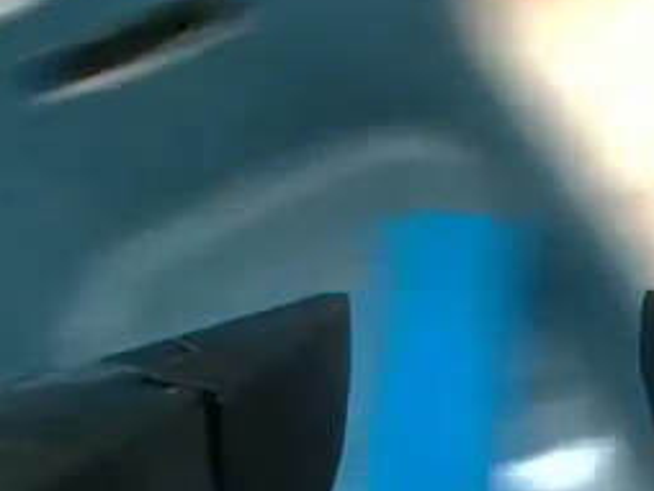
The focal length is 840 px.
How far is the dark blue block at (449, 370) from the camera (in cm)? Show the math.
Actual span ≈ 2.7 cm
Edges: (379, 364), (502, 376)
Span in the image = √((502 − 379)² + (376 − 364)²) = 124 px
Distance = focal length × actual span / span in the image = 840 × 2.7 / 124 = 18.3 cm
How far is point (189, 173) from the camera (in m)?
0.217
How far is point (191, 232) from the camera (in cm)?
23.0
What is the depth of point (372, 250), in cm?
22.0
